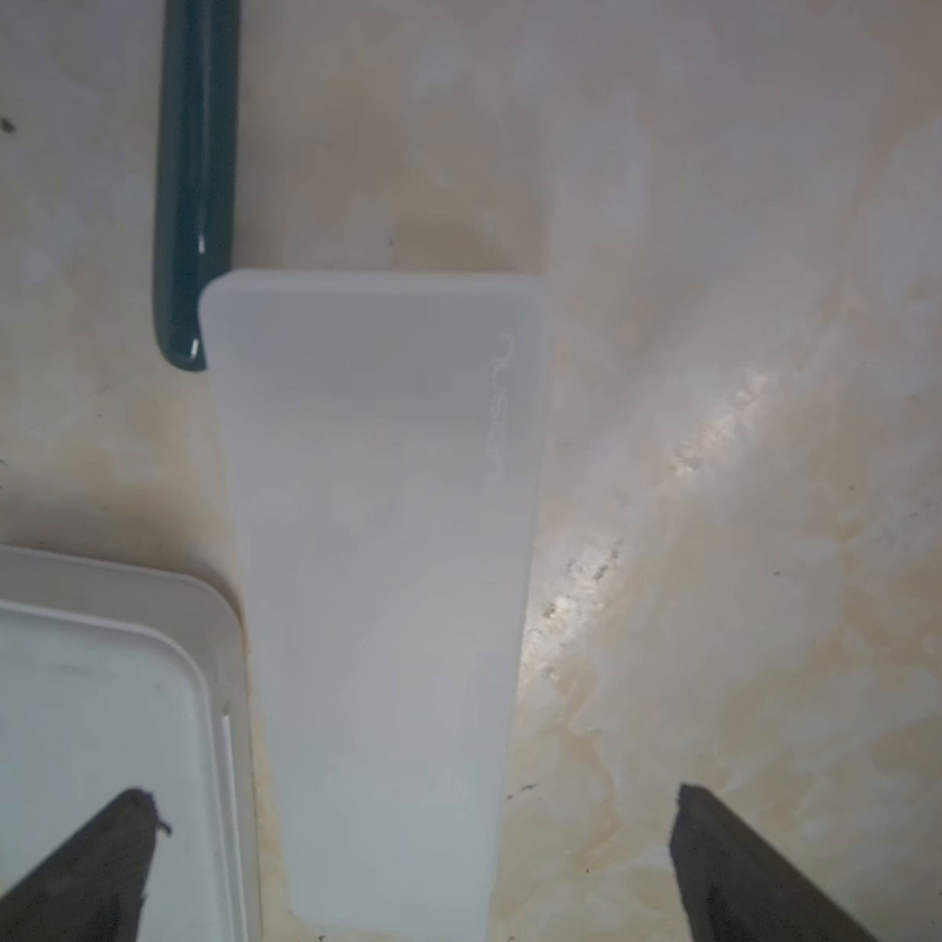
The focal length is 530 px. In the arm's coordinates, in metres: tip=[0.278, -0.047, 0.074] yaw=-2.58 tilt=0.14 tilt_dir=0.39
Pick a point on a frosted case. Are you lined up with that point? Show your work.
Frosted case: pixel (383, 527)
Where the gripper would land: (451, 586)
Error right in the picture ≈ -0.019 m
Error up in the picture ≈ 0.015 m
Picture right, in the arm's axes = (cos(yaw), sin(yaw)) = (cos(-2.58), sin(-2.58)) = (-0.846, -0.533)
Picture up, in the arm's axes = (-sin(yaw), cos(yaw)) = (0.533, -0.846)
Move = error right × picture right + error up × picture up = -0.019 × (-0.846, -0.533) + 0.015 × (0.533, -0.846) = (0.024, -0.003) m
Goal = tip + move = (0.278, -0.047) + (0.024, -0.003) = (0.302, -0.050) m
Length of the move = √(0.024² + (-0.003)²) = 0.024 m
Lined up (within 0.02 m)? 0.024 ≥ 0.02, so no
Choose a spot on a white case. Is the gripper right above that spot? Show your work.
White case: pixel (61, 699)
Where the gripper would land: (451, 586)
Error right in the picture ≈ -0.108 m
Error up in the picture ≈ -0.029 m
Picture right, in the arm's axes = (cos(yaw), sin(yaw)) = (cos(-2.58), sin(-2.58)) = (-0.846, -0.533)
Picture up, in the arm's axes = (-sin(yaw), cos(yaw)) = (0.533, -0.846)
Move = error right × picture right + error up × picture up = -0.108 × (-0.846, -0.533) + (-0.029) × (0.533, -0.846) = (0.076, 0.082) m
Goal = tip + move = (0.278, -0.047) + (0.076, 0.082) = (0.354, 0.035) m
Length of the move = √(0.076² + 0.082²) = 0.112 m
Lined up (within 0.02 m)? 0.112 ≥ 0.02, so no
